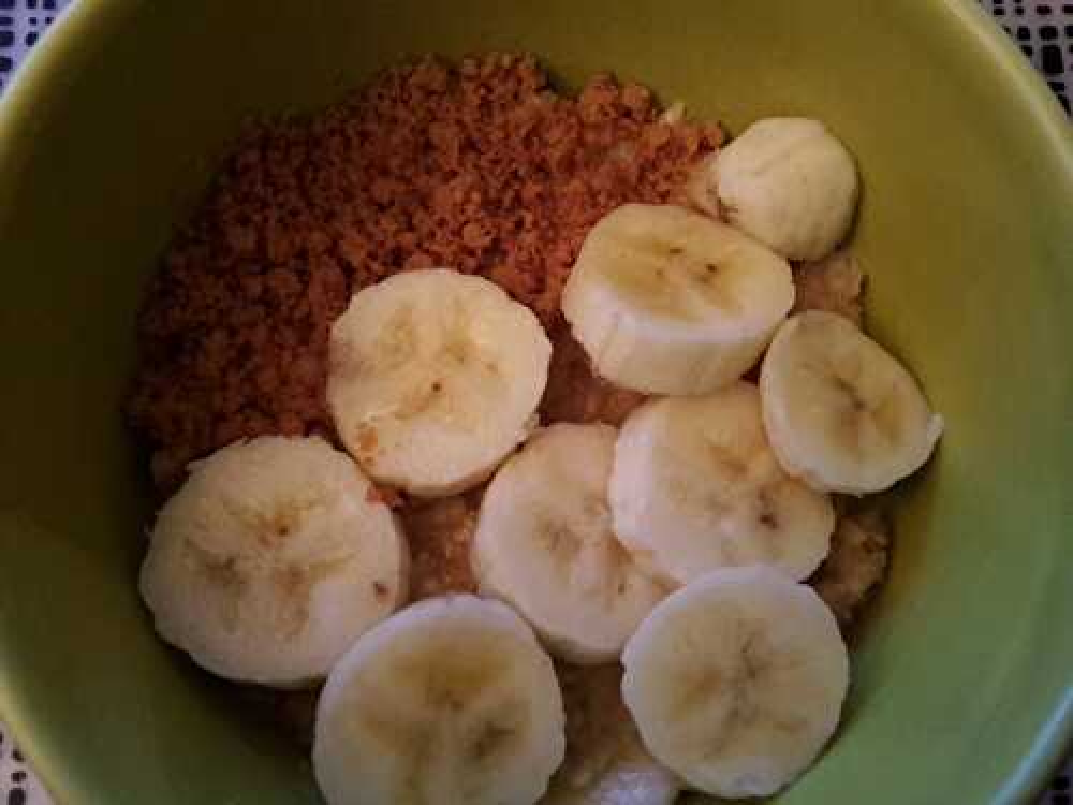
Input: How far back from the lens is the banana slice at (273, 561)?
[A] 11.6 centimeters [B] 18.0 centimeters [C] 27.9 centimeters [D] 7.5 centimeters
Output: [C] 27.9 centimeters
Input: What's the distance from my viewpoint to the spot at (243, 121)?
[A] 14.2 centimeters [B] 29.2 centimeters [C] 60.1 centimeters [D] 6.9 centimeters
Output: [B] 29.2 centimeters
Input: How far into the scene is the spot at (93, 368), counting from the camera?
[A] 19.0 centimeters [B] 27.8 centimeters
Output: [B] 27.8 centimeters
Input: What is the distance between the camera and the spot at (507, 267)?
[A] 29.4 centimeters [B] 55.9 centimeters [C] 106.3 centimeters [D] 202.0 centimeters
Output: [A] 29.4 centimeters
